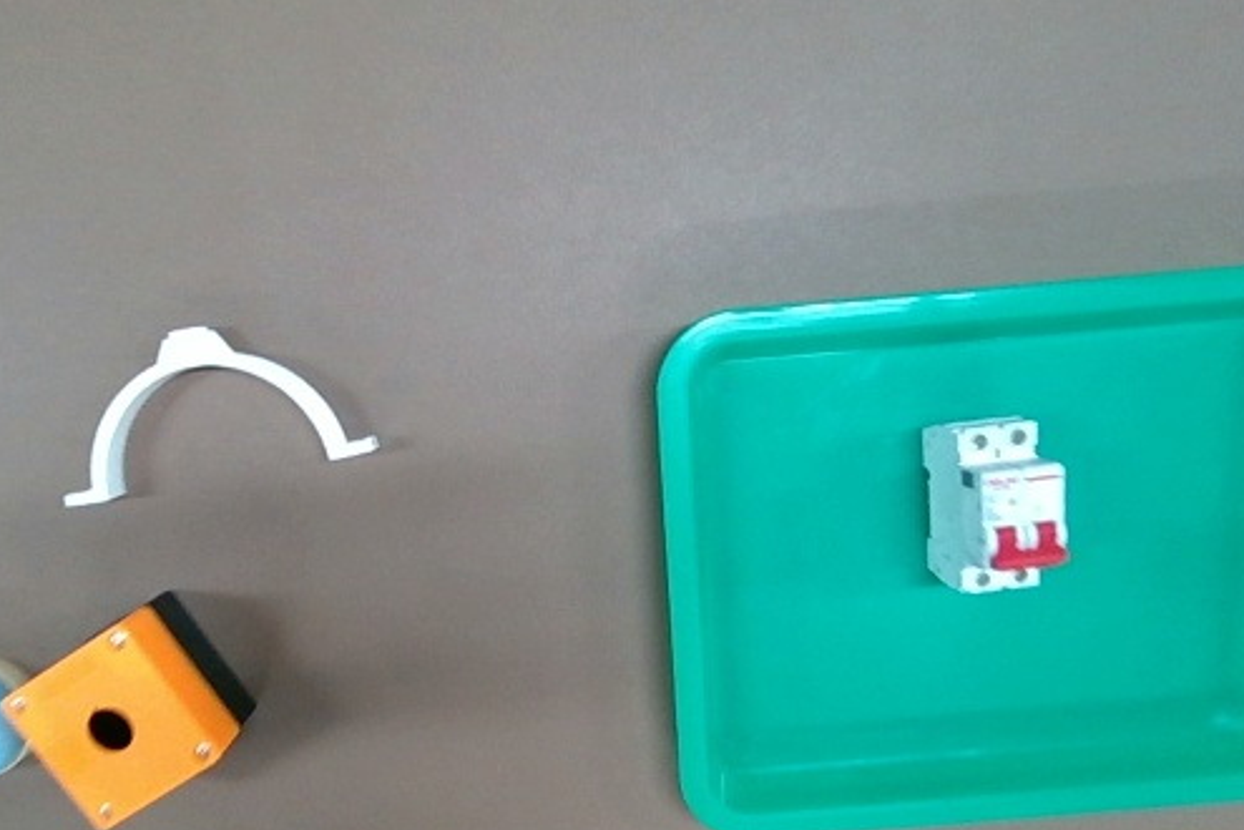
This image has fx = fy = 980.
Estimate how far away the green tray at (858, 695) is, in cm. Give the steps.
Actual size ≈ 26.3 cm
Edge pixels: (991, 290), (1034, 814)
Size in the image = √((1034 − 991)² + (814 − 290)²) = 526 px
Depth = focal length × actual size / size in the image = 980 × 26.3 / 526 = 49.0 cm
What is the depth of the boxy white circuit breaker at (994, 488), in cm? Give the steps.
Actual size ≈ 7.7 cm
Edge pixels: (992, 421), (999, 589)
Size in the image = √((999 − 992)² + (589 − 421)²) = 168 px
Depth = focal length × actual size / size in the image = 980 × 7.7 / 168 = 44.9 cm
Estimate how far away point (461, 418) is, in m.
0.473
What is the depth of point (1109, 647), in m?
0.499
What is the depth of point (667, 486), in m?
0.453
